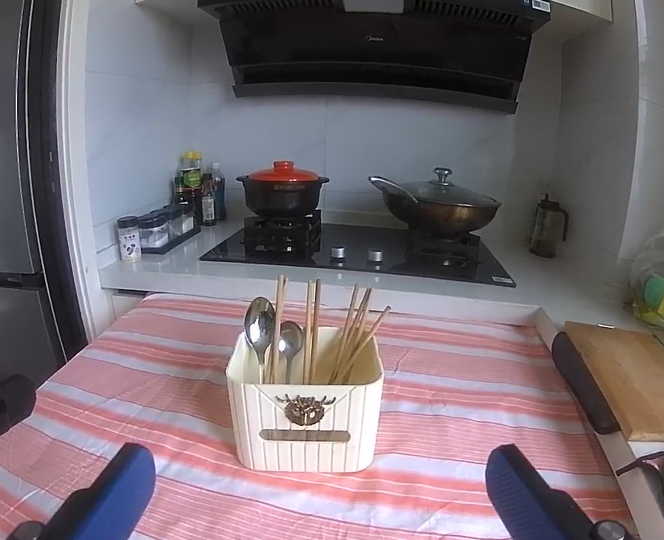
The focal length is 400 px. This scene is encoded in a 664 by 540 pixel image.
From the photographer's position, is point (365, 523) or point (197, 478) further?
point (197, 478)

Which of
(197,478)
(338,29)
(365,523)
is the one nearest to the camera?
(365,523)

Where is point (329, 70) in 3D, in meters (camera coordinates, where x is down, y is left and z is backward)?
(-0.609, 0.003, -1.117)

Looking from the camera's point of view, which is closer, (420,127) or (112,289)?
(112,289)

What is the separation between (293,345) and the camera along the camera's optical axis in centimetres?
48.8

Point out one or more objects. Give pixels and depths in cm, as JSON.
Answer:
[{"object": "wok", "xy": [437, 204], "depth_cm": 91.3}, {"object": "gas hob", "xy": [359, 257], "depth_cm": 100.0}, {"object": "wooden cutting board", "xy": [647, 381], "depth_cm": 46.3}, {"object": "cream ribbed utensil holder", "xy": [306, 414], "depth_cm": 38.8}, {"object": "red-lidded pot", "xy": [283, 191], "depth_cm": 102.6}]

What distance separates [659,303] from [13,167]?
1548mm

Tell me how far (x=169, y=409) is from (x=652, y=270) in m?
0.99

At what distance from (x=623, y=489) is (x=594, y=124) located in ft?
3.15

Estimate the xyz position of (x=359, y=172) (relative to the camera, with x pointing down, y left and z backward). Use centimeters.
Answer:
(-32.6, -9.1, -131.9)

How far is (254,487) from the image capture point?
1.282 ft

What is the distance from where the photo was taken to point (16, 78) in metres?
0.69

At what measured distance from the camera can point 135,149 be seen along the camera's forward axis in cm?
101.3

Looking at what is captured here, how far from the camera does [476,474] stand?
0.41 metres

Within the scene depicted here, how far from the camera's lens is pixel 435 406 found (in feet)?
1.75

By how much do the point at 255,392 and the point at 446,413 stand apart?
28.8 cm

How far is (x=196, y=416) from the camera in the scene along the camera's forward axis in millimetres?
496

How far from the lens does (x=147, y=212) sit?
3.666ft
